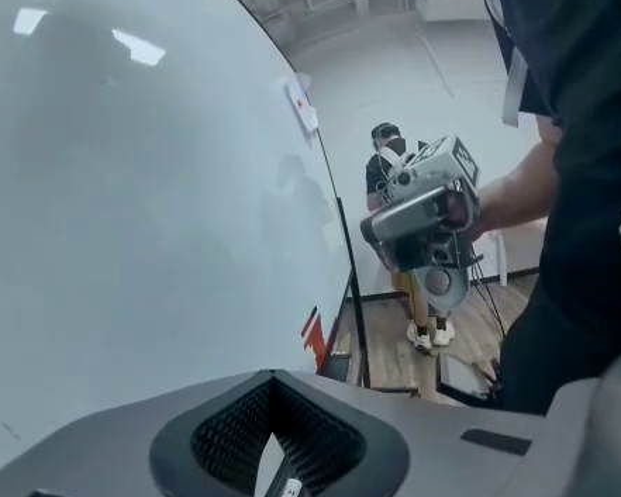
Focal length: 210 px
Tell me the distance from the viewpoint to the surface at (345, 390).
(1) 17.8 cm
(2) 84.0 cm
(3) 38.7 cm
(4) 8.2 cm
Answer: 4
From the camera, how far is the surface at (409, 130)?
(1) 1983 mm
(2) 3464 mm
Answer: 1
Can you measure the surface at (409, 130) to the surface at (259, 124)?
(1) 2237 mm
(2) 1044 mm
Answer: 1
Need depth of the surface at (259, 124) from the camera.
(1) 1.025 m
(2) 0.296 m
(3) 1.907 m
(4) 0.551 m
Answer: 2
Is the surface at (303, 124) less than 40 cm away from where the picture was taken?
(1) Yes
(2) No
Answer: 2
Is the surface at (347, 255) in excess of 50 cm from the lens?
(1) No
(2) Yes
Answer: 2
